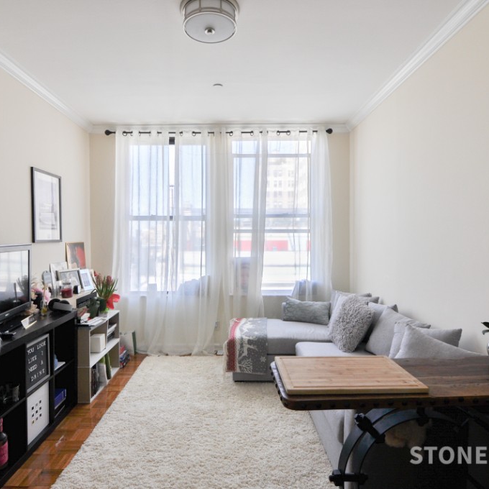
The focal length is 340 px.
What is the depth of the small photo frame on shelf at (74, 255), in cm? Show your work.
Edge pixels: (76, 242), (76, 268)
Physical size ≈ 29.2 cm
Size in pixels = 268 - 242 = 26 px
Distance from the camera = focal length * physical size / size in pixels = 340 * 29.2 / 26 = 381.8 cm
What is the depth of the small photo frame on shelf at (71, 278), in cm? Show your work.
Edge pixels: (57, 279), (80, 279)
Physical size ≈ 23.2 cm
Size in pixels = 80 - 57 = 23 px
Distance from the camera = focal length * physical size / size in pixels = 340 * 23.2 / 23 = 343.0 cm
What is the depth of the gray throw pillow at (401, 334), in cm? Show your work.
Edge pixels: (388, 356), (425, 323)
Physical size ≈ 33.9 cm
Size in pixels = sqrt((425 - 388)^2 + (356 - 323)^2) = 50 px
Distance from the camera = focal length * physical size / size in pixels = 340 * 33.9 / 50 = 230.5 cm
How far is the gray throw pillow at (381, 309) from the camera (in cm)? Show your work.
Edge pixels: (369, 306), (397, 306)
Physical size ≈ 24.6 cm
Size in pixels = 397 - 369 = 28 px
Distance from the camera = focal length * physical size / size in pixels = 340 * 24.6 / 28 = 298.7 cm
